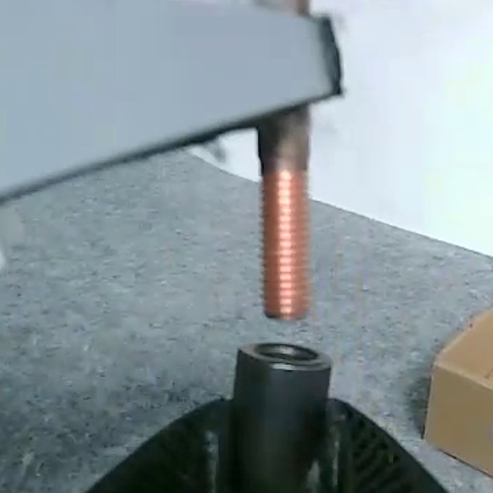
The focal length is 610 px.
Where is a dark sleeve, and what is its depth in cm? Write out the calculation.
Location: (273, 395)
Edges: (216, 443), (337, 443)
Size in pixels = 337 − 216 = 121 px
Physical size ≈ 2.4 cm
Distance from the camera = focal length × physical size / size in pixels = 610 × 2.4 / 121 = 12.1 cm
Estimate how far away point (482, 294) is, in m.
0.439
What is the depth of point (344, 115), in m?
0.555
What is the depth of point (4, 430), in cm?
30.7
